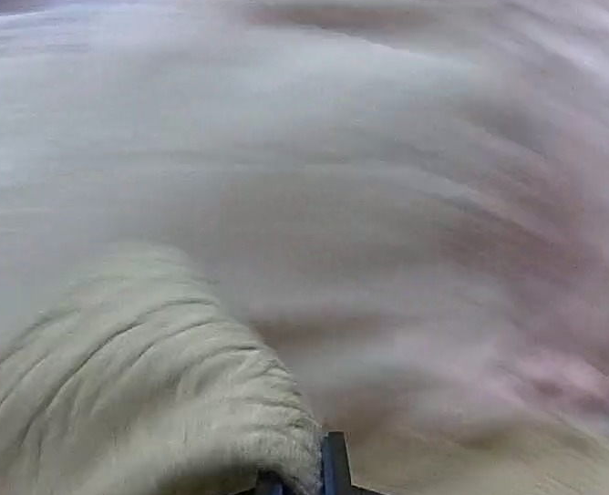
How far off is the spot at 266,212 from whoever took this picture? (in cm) That's 24.8 cm.
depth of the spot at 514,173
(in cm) Estimated at 29.3 cm.
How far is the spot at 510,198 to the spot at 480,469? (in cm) They're about 15.3 cm apart.
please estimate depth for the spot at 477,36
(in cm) Close to 29.5 cm.
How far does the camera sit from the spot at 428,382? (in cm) I'd estimate 28.5 cm.
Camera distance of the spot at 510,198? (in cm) The depth is 29.3 cm.
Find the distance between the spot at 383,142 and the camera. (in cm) 26.2 cm from the camera.
